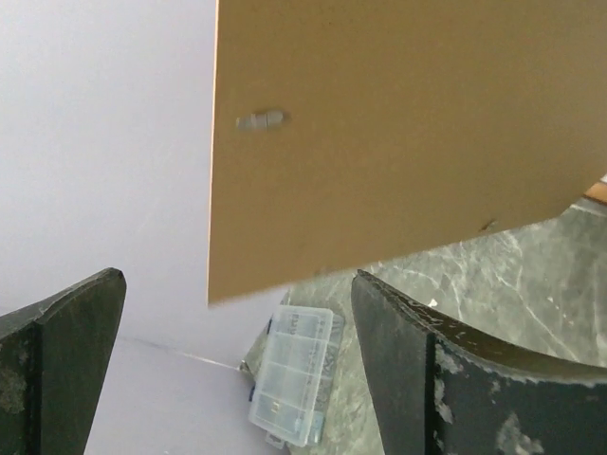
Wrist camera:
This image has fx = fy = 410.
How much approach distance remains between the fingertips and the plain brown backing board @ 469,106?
137mm
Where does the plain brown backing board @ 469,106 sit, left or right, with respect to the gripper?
right
